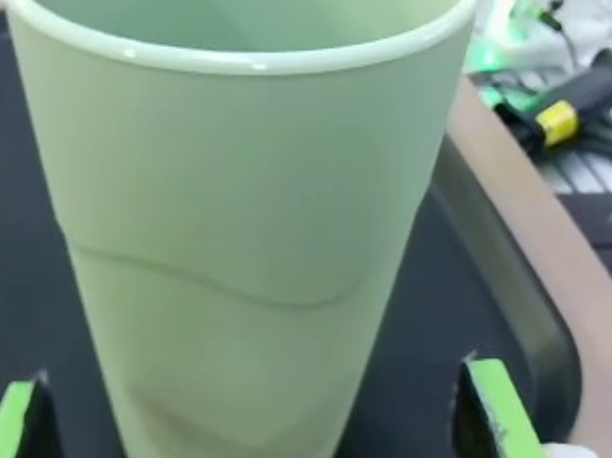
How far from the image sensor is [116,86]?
9.2cm

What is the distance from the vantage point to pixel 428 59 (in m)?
0.10

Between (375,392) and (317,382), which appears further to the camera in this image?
(375,392)

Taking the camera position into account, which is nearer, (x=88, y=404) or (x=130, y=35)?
(x=130, y=35)

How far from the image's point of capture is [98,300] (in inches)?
5.40

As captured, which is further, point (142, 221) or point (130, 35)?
point (130, 35)

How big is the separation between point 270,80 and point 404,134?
28 millimetres

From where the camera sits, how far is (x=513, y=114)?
56.8 cm

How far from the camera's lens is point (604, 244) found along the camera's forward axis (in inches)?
20.11

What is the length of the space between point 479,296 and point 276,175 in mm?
197

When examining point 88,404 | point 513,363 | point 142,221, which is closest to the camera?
point 142,221

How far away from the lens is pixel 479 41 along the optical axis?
27.77 inches

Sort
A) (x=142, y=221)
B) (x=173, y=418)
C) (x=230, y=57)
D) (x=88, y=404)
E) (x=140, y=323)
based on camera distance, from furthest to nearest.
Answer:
(x=88, y=404)
(x=173, y=418)
(x=140, y=323)
(x=142, y=221)
(x=230, y=57)

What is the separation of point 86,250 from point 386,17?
0.256 ft

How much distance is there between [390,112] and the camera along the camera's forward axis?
0.10 meters

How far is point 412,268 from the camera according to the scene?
0.29m

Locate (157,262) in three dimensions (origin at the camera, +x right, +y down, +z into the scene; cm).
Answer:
(-2.4, 0.6, 11.7)

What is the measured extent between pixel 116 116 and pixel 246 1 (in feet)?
0.27

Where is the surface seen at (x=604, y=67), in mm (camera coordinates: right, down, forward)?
(277, -139, 628)

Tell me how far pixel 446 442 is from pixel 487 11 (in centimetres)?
55.3

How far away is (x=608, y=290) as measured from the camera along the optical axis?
0.29 metres

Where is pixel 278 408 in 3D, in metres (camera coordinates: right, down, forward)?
(-0.005, 0.038, 0.153)
